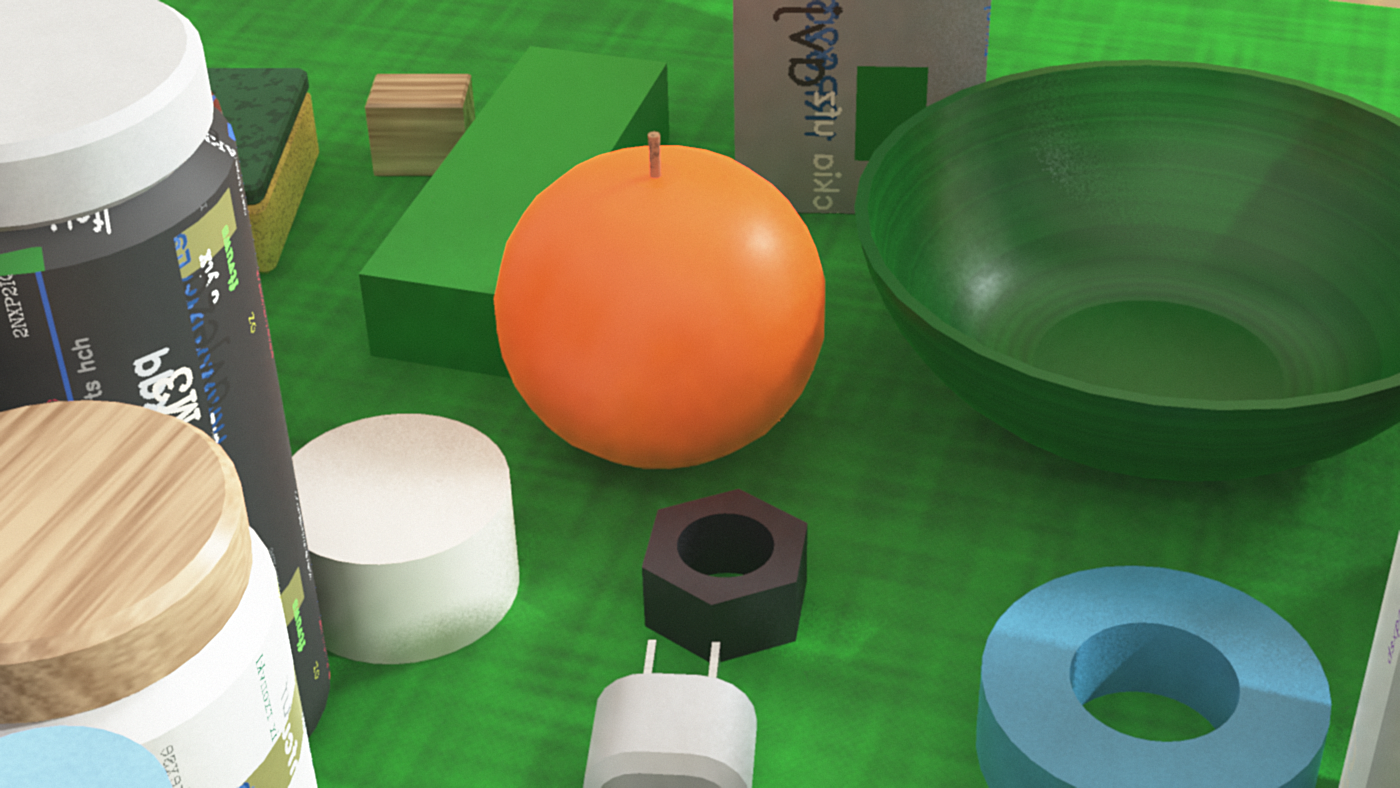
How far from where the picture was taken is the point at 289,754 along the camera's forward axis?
0.321 meters

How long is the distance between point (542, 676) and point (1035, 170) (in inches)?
7.71

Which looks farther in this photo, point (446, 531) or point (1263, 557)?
point (1263, 557)

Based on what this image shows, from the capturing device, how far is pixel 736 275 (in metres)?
0.441

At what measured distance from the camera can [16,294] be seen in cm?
32.0

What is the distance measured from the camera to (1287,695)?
1.290ft

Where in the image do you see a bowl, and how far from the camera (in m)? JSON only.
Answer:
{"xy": [1149, 263], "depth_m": 0.533}

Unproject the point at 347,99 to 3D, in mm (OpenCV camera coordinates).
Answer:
(-106, -88, 626)

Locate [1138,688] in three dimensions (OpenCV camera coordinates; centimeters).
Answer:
(8.8, 5.9, 42.1)

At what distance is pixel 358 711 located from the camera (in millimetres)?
422

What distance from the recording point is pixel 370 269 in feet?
1.662

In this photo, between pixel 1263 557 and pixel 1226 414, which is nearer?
pixel 1226 414

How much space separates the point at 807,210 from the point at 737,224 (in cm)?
12.4

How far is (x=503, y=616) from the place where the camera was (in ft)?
1.452

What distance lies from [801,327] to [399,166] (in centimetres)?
17.7

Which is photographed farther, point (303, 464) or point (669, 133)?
point (669, 133)

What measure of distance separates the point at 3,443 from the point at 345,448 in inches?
5.40

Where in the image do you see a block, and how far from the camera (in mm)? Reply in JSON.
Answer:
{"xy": [417, 121], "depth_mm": 577}

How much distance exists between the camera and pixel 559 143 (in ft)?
1.815
